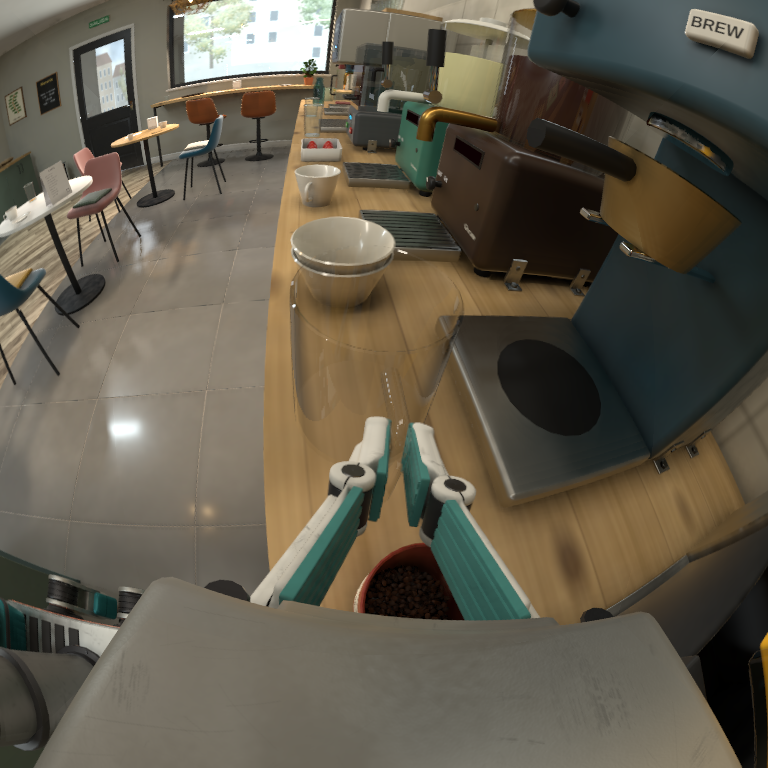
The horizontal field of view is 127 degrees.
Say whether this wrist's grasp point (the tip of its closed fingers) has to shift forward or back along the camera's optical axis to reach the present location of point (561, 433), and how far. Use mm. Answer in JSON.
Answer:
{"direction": "forward", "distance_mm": 127}

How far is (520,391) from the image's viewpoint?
1.056ft

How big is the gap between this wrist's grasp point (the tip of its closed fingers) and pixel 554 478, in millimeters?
177

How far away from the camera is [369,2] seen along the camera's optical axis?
80.69 inches

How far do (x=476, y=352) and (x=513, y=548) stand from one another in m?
0.196

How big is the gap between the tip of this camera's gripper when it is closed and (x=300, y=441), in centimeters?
14.4

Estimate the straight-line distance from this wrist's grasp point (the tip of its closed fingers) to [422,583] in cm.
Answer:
11.7

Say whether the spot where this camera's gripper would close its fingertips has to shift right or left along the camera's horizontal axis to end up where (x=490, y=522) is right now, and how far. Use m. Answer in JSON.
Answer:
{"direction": "right", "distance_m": 0.082}

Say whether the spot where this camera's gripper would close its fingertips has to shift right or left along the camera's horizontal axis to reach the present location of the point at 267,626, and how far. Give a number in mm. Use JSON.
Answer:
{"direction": "left", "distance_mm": 23}

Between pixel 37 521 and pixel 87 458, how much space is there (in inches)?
15.46

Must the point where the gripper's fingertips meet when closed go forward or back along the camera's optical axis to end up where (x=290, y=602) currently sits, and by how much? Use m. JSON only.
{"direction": "back", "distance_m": 0.118}

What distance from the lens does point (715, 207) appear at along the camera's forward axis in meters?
0.115

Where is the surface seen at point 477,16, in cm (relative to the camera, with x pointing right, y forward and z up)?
(33.5, 69.3, 131.5)

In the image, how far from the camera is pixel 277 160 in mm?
3496

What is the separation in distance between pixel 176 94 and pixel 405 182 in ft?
16.465

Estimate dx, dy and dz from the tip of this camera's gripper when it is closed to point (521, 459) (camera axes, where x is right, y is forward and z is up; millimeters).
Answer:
(111, 106, -29)

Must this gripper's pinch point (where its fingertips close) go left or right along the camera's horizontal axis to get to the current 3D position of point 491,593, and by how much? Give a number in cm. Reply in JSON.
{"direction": "right", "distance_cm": 2.2}

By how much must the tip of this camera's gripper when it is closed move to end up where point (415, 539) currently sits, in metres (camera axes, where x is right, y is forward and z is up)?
(0.018, 0.079, -0.085)

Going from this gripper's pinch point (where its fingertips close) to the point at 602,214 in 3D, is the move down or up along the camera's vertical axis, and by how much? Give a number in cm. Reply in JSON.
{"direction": "up", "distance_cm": 15.9}

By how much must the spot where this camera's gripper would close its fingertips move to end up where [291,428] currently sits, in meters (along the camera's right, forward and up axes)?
(-0.088, 0.126, -0.004)
